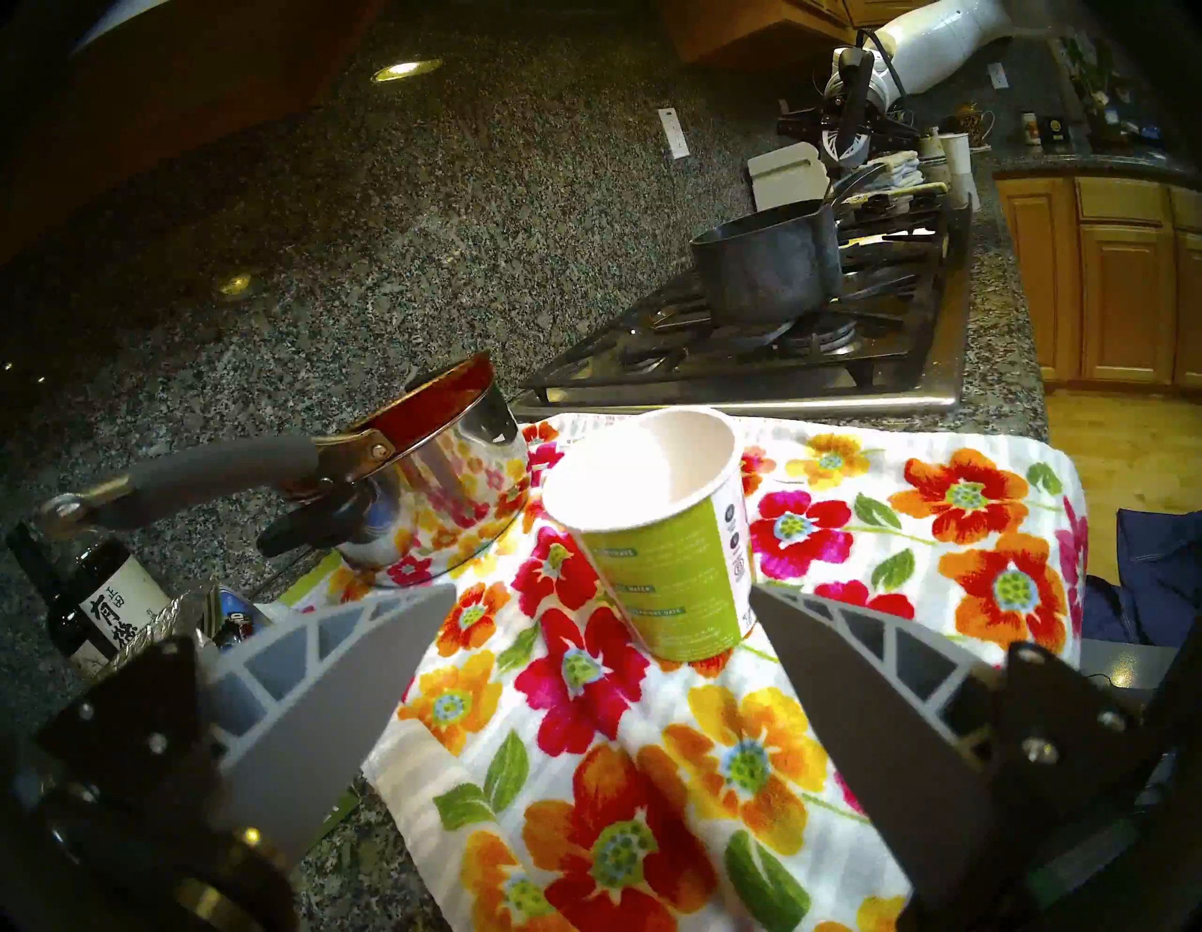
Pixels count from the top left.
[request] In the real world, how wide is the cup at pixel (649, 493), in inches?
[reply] Maybe 2.6 inches.
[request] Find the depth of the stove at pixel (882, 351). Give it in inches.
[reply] About 12.9 inches from the camera.
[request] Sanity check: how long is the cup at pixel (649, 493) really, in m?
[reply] Around 0.113 metres long.
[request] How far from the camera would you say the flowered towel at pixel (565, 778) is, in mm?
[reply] It's 180 millimetres away.
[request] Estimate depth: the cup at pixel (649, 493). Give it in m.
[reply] Around 0.227 metres.
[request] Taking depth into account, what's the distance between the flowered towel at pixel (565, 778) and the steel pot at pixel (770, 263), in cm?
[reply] Roughly 42.1 centimetres in a straight line.
